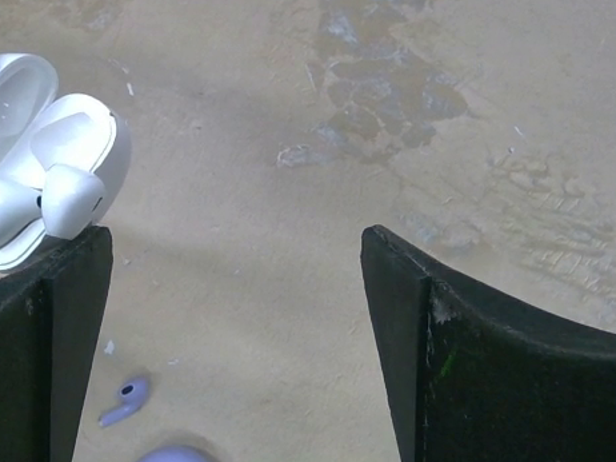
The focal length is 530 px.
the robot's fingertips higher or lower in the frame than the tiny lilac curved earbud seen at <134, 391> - Higher
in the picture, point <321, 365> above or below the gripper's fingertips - Below
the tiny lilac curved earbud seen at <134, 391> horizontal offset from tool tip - Left 5 centimeters
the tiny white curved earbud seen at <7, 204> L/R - Left
